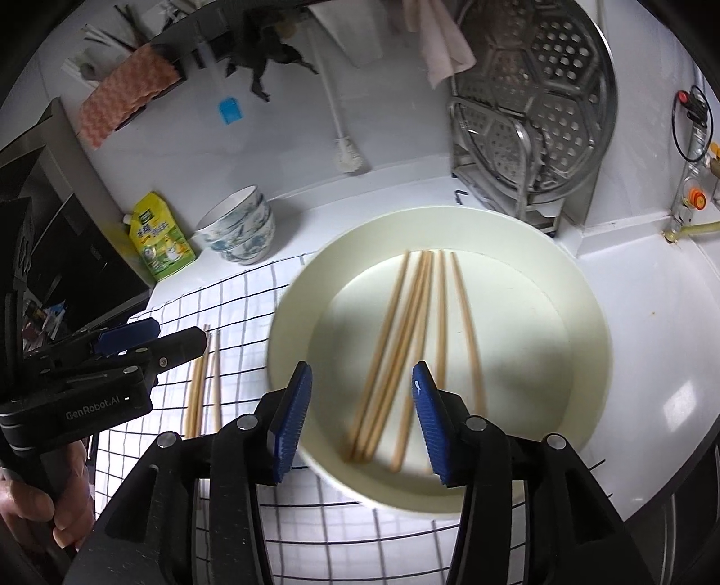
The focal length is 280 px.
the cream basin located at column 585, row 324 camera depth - 7.3 inches
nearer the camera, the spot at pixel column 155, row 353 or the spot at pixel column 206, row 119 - the spot at pixel column 155, row 353
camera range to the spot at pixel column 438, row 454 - 2.9 inches
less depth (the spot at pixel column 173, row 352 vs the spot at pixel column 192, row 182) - the spot at pixel column 173, row 352
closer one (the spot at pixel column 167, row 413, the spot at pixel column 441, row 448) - the spot at pixel column 441, row 448
